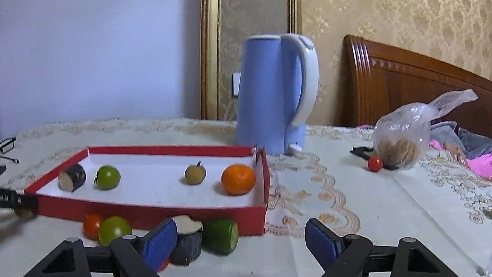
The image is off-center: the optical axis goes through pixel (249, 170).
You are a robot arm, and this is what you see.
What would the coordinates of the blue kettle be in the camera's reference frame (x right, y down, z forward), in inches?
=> (2.8, -6.5, 18.2)
